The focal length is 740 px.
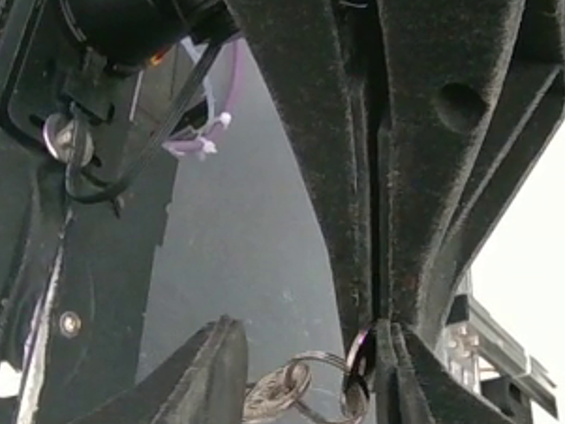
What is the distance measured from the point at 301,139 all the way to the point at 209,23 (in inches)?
10.24

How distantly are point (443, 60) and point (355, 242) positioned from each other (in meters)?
0.045

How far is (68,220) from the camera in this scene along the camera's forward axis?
15.16 inches

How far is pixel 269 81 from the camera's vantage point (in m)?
0.125

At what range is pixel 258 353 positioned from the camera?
18.80 inches

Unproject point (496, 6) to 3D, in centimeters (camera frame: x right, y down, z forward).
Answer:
(2.8, -2.6, 9.4)

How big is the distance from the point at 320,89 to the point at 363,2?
0.017 metres

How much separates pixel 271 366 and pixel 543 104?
0.355 meters

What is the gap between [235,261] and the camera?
0.489 meters

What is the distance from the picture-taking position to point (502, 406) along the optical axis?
77.8cm

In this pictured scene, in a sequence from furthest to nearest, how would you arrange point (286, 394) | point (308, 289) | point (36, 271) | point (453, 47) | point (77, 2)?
point (308, 289), point (77, 2), point (36, 271), point (286, 394), point (453, 47)

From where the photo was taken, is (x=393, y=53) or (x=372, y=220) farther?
(x=372, y=220)

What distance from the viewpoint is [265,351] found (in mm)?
486

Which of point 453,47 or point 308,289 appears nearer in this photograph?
point 453,47

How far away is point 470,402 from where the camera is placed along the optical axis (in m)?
0.095

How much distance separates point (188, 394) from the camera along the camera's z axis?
0.332ft

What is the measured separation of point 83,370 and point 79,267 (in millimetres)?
53

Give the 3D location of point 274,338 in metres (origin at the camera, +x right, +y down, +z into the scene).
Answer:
(-0.005, 0.086, 0.498)

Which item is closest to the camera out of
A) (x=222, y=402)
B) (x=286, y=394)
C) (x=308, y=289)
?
(x=222, y=402)

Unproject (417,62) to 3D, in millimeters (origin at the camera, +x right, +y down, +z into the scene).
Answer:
(20, -22, 108)

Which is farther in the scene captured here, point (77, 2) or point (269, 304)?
point (269, 304)

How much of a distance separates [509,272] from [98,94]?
2.427ft

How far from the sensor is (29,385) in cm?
33.8
